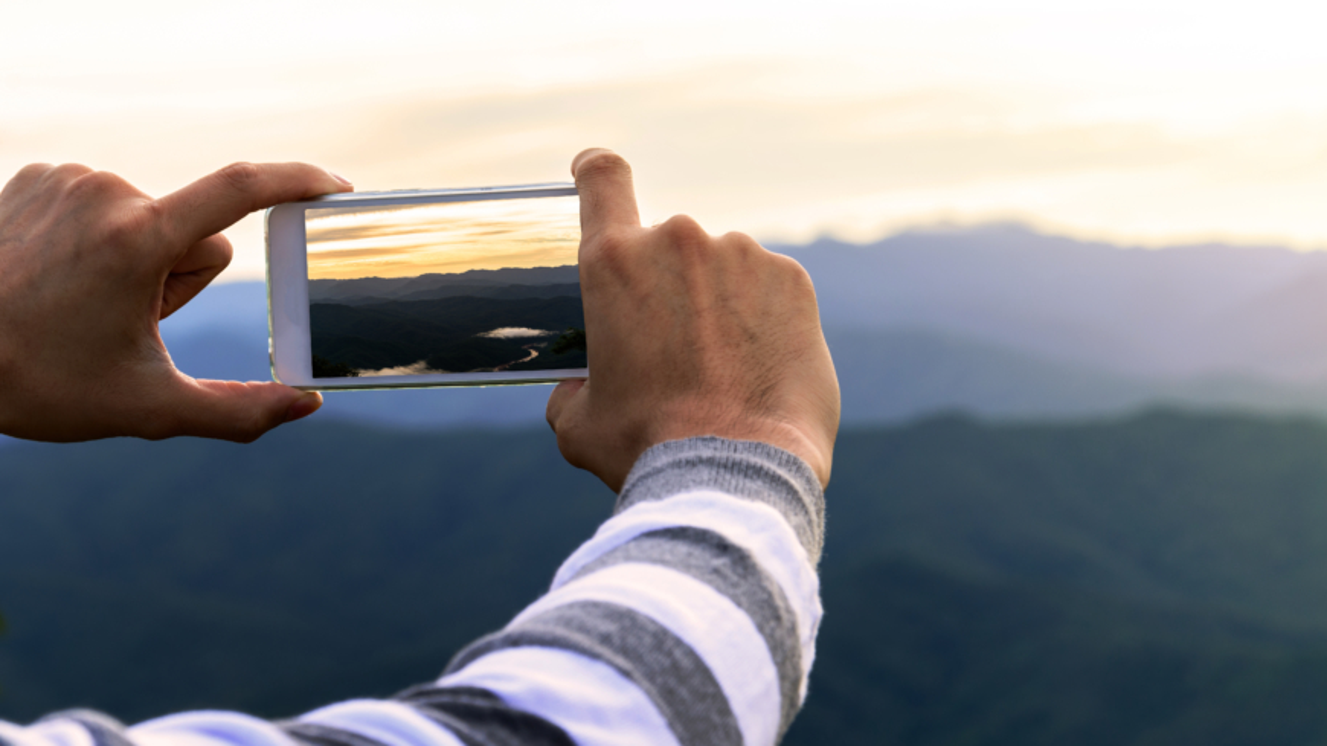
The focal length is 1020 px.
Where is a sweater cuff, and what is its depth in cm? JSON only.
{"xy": [732, 479], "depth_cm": 36.6}
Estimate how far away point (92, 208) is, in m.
0.531
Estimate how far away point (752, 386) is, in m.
0.413
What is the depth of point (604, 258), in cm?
44.3
